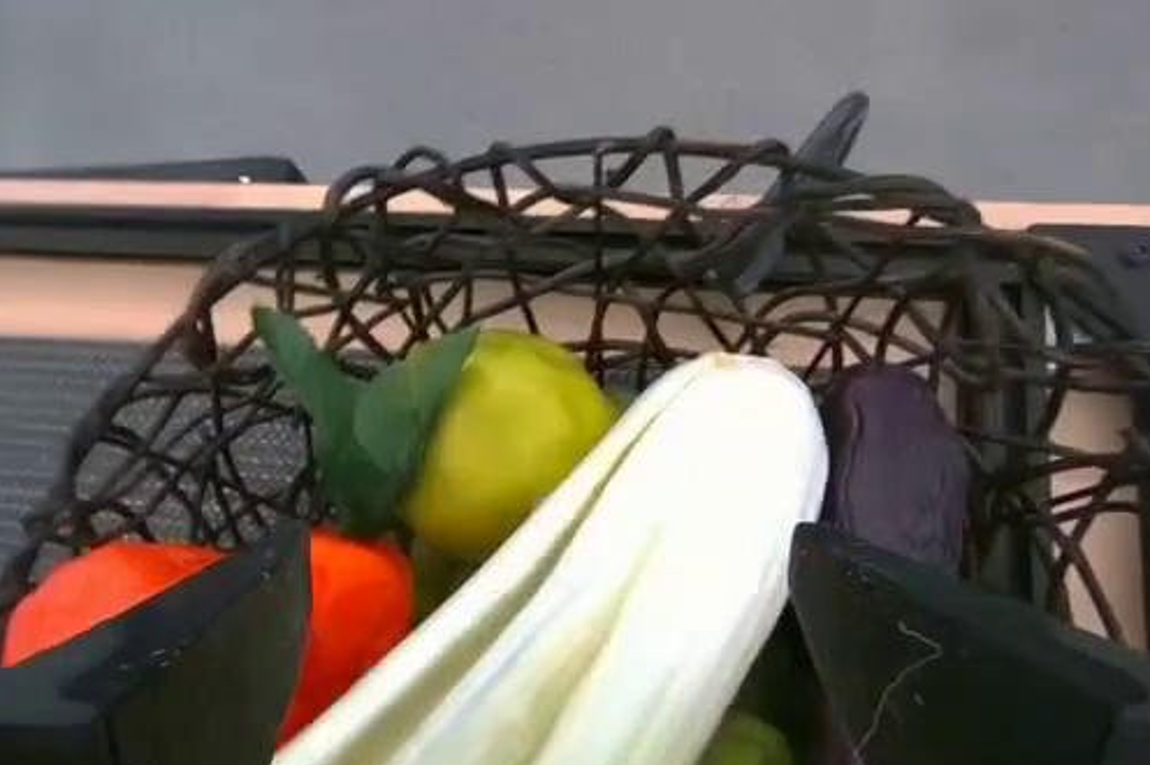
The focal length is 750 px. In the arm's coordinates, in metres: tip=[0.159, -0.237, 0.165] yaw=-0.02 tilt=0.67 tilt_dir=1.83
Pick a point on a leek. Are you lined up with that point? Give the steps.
Leek: pixel (615, 578)
Where the gripper would land if lowered vertically: (594, 575)
Error right in the image ~ 0.004 m
Error up in the image ~ -0.001 m
Image right, in the arm's axes = (cos(yaw), sin(yaw)) = (cos(-0.02), sin(-0.02)) = (1.000, -0.020)
Image up, in the arm's axes = (-sin(yaw), cos(yaw)) = (0.020, 1.000)
Move = error right * image right + error up * image up = 0.004 * (1.000, -0.020) + (-0.001) * (0.020, 1.000) = (0.004, -0.001) m
New position = tip + move = (0.159, -0.237) + (0.004, -0.001) = (0.163, -0.238) m
Distance to move = sqrt(0.004**2 + (-0.001)**2) = 0.004 m
Lined up (within 0.02 m)? 0.004 < 0.02, so yes
